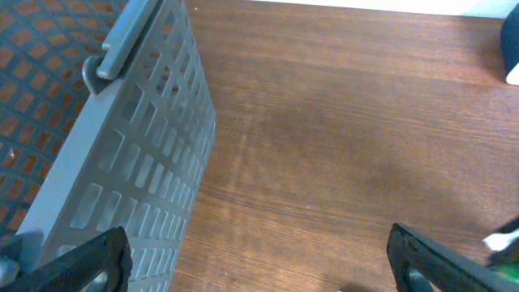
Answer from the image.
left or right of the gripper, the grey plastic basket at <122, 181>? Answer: Left, judging by the image.
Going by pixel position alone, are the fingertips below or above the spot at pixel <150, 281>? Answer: In the camera image, the fingertips are above the spot at pixel <150, 281>.
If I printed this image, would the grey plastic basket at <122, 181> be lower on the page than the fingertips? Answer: No.
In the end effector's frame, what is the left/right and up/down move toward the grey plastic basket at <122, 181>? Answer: Move 9.9cm left and 3.3cm down.
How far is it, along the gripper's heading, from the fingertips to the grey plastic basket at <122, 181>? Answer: Around 8.7cm forward.
